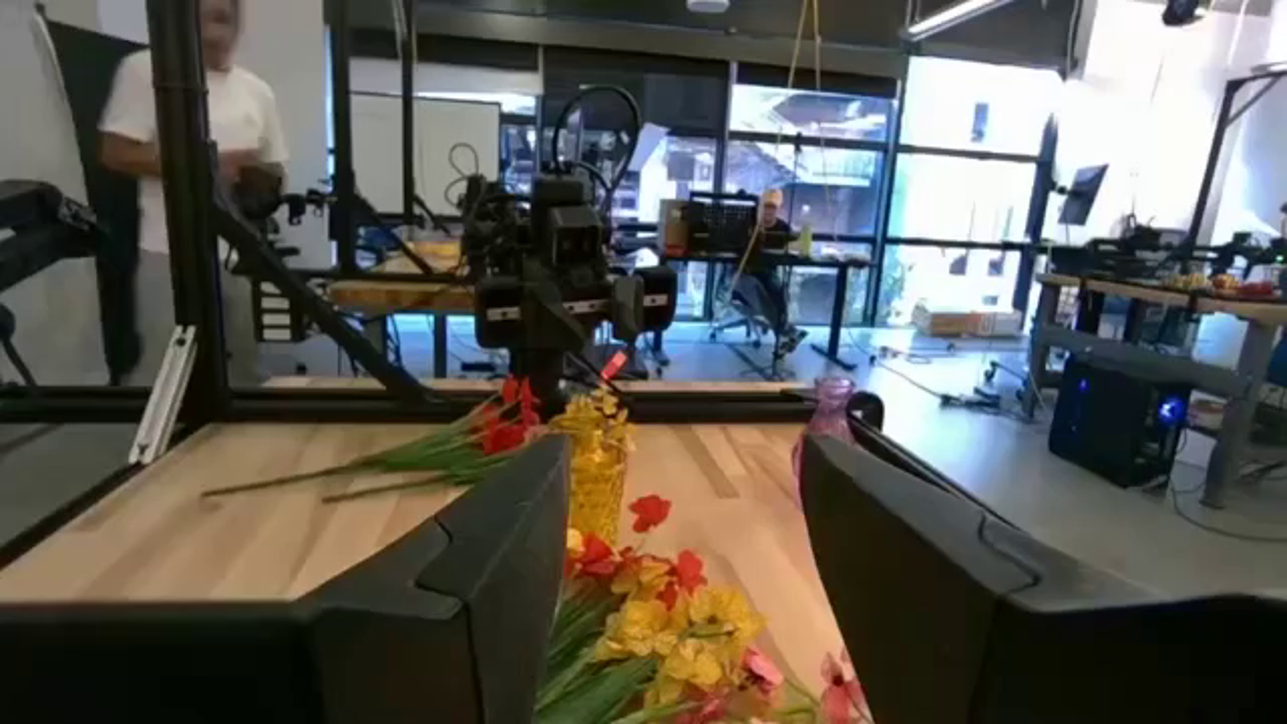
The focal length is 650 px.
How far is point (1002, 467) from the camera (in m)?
2.941
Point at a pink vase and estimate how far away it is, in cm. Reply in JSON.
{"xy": [833, 389], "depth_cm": 59.3}
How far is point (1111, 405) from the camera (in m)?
2.842
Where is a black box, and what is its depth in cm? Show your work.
Location: (1123, 409)
Edges: (1104, 477), (1131, 368)
Span in pixels = √((1131 − 1104)² + (477 − 368)²) = 112 px
Actual span ≈ 49.3 cm
Depth = focal length × actual span / span in pixels = 650 × 49.3 / 112 = 286.1 cm
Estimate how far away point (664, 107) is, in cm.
461.2
